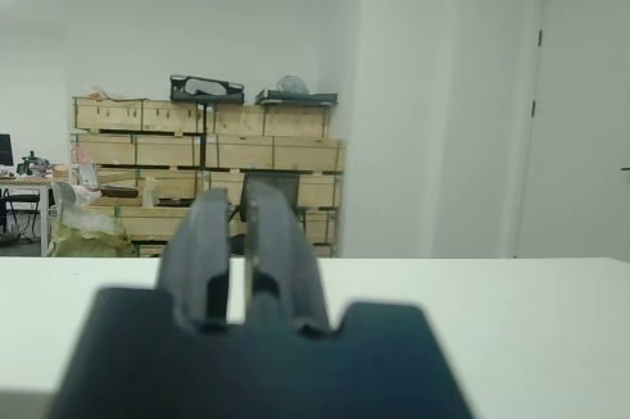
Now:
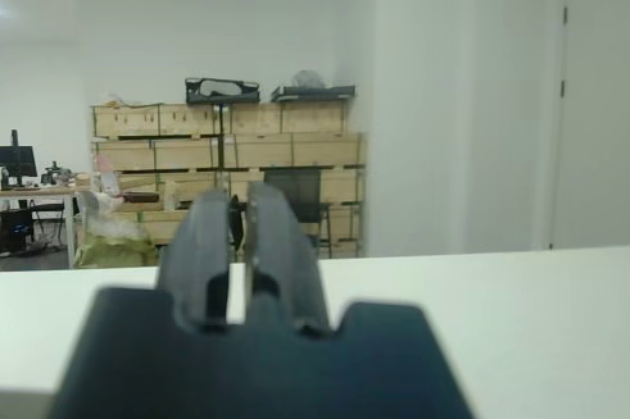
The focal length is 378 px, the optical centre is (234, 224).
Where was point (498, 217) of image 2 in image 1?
[466, 228]
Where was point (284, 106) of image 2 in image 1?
[267, 110]
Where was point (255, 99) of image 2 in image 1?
[240, 100]
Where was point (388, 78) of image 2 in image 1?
[368, 89]
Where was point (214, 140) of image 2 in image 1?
[197, 139]
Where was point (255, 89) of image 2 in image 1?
[240, 90]
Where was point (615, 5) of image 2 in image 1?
[586, 31]
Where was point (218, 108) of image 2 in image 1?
[202, 107]
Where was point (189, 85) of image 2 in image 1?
[174, 82]
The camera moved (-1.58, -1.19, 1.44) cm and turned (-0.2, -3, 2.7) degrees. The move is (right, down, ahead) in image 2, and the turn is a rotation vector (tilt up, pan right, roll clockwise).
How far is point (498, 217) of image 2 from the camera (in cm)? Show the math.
Same point in image 1: (466, 228)
Lens distortion: small
Without the rotation = (466, 228) rotated by (0.2, 3, -2.7) degrees = (494, 215)
Disparity in x = 494 - 498 = -4 px, too small to triangulate
Depth ≈ 241.2 cm
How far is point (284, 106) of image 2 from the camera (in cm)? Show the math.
Same point in image 1: (267, 110)
Lens distortion: small
Without the rotation = (267, 110) rotated by (0.2, 3, -2.7) degrees = (282, 106)
Disparity in x = 282 - 284 = -2 px, too small to triangulate
Depth ≈ 275.5 cm
